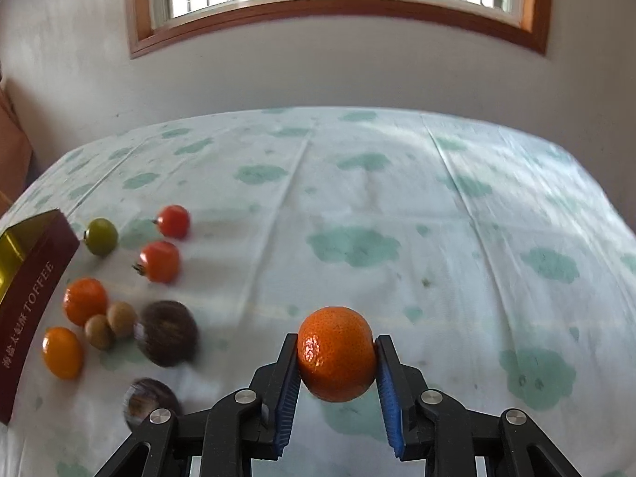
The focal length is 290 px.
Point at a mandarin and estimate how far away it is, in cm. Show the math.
Position in the image: (336, 356)
Endpoints: (297, 359), (374, 349)
Size in the image = sqrt((374 - 297)**2 + (359 - 349)**2) = 78 px
Actual size ~ 2.8 cm
Depth = focal length * actual size / size in the image = 290 * 2.8 / 78 = 10.4 cm
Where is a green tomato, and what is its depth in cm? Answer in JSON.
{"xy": [101, 235], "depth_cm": 20.3}
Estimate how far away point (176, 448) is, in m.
0.06
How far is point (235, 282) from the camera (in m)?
0.20
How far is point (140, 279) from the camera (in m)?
0.20
